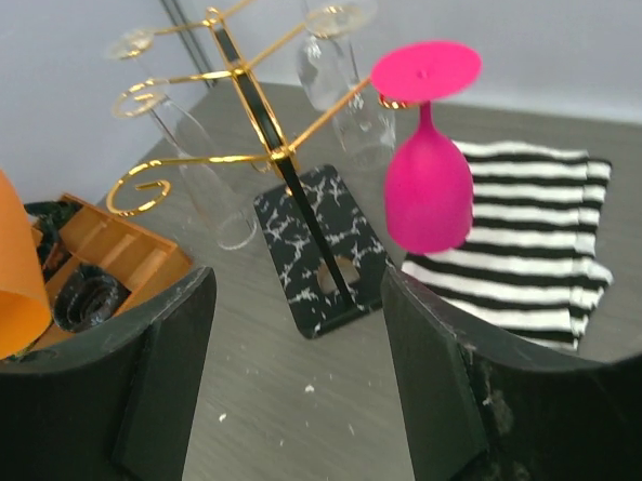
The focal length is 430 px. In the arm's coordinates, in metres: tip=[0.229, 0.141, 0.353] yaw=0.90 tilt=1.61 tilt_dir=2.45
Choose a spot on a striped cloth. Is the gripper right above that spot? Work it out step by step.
Striped cloth: at (524, 272)
Where the gripper would land: below the image
Gap right in the image ≈ 0.163 m
Gap up in the image ≈ 0.193 m
Image right, in the arm's axes = (cos(yaw), sin(yaw)) = (cos(0.90), sin(0.90)) = (0.622, 0.783)
Image up, in the arm's axes = (-sin(yaw), cos(yaw)) = (-0.783, 0.622)
Move = gap right × image right + gap up × image up = 0.163 × (0.622, 0.783) + 0.193 × (-0.783, 0.622) = (-0.050, 0.248) m
New position = tip + move = (0.229, 0.141) + (-0.050, 0.248) = (0.179, 0.389) m
Distance to move = √((-0.050)² + 0.248²) = 0.253 m
Lined up (within 0.02 m)? 0.253 ≥ 0.02, so no
